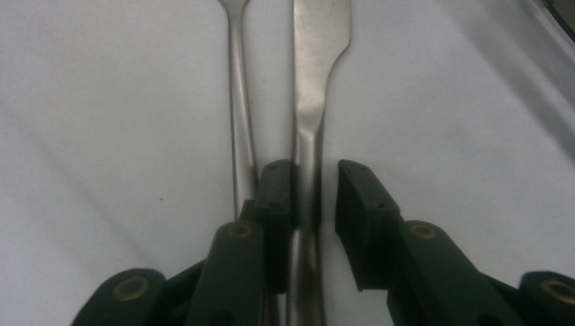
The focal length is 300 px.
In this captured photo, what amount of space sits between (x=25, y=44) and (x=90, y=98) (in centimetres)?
3.1

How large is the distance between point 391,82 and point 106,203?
0.381 feet

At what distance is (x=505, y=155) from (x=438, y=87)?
0.118ft

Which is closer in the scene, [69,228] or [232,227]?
[232,227]

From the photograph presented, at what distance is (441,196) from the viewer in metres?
0.111

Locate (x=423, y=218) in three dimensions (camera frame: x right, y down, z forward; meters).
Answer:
(0.052, 0.021, 0.111)

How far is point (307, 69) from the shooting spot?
109 mm

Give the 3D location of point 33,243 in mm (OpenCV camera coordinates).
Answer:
(-97, 31, 112)

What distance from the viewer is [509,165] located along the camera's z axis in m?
0.110

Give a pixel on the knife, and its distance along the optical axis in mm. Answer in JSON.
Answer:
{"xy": [312, 88], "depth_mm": 109}

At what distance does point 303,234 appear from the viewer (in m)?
0.091

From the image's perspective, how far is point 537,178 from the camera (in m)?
0.110

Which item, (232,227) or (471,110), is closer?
(232,227)

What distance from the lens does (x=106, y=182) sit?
0.111 meters

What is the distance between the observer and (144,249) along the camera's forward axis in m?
0.112

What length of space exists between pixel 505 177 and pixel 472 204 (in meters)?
0.016

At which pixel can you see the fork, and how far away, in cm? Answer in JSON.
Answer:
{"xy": [240, 102], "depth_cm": 10.9}

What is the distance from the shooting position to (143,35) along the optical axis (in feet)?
0.355
